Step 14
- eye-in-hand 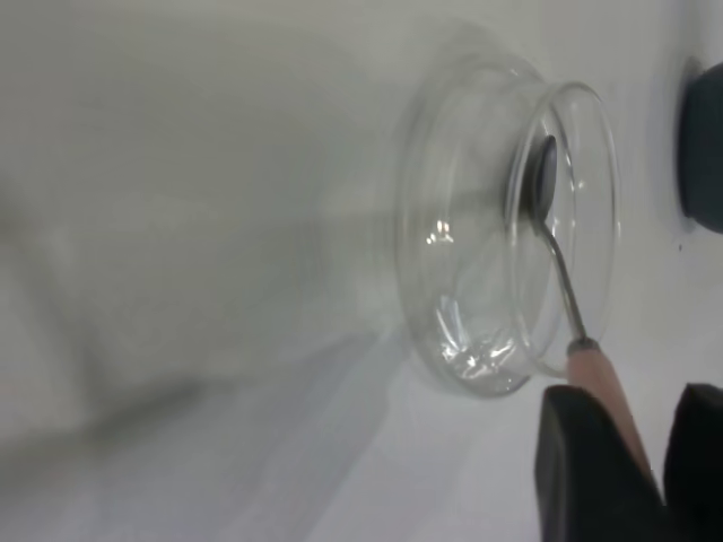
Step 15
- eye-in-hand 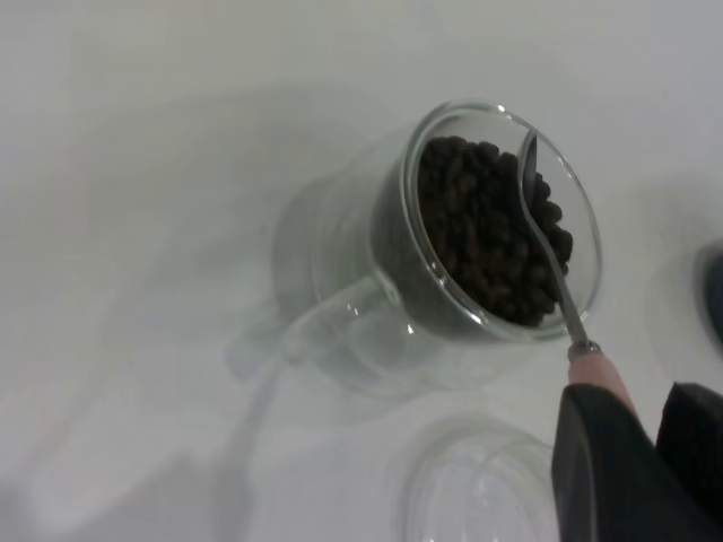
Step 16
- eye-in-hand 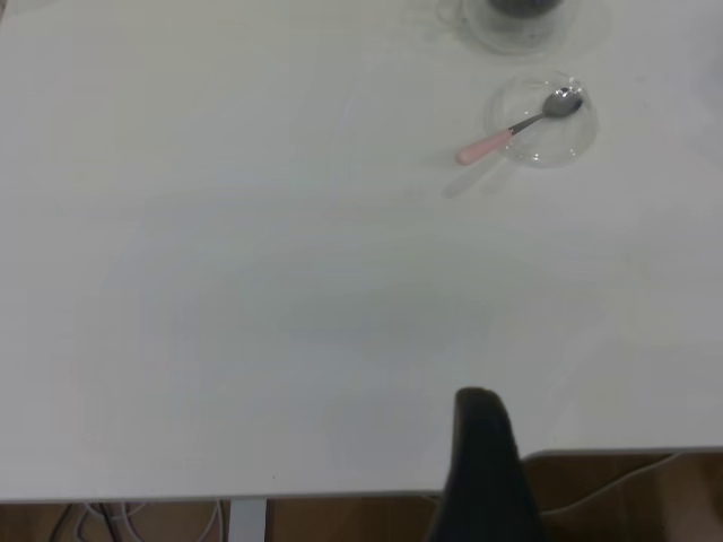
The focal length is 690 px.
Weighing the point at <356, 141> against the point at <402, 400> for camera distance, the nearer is the point at <402, 400>.
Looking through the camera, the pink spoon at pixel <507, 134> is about 56.5 centimeters away.
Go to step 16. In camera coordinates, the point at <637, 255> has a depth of 51.9 centimeters.
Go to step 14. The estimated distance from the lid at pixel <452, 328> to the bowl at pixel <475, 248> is 2.4 centimeters.
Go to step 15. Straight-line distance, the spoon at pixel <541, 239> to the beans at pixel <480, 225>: 2.4 centimeters.
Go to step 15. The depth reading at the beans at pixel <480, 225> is 23.4 centimeters.
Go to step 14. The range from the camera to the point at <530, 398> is 23.6 centimeters.
